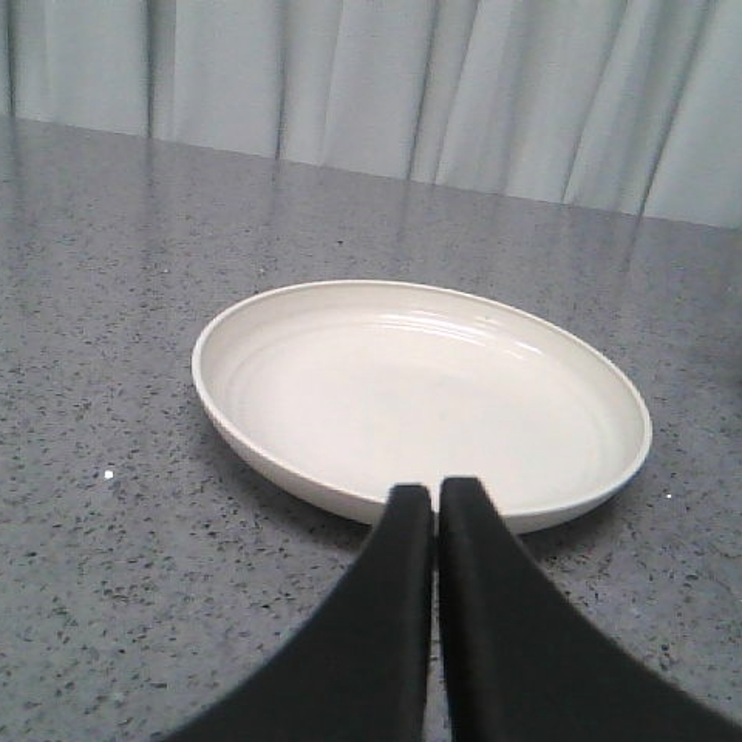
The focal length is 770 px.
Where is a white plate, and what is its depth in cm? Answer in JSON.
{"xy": [419, 388], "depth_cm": 36.1}
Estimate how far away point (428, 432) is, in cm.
33.0
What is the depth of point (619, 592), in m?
0.270
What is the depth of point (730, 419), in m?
0.402
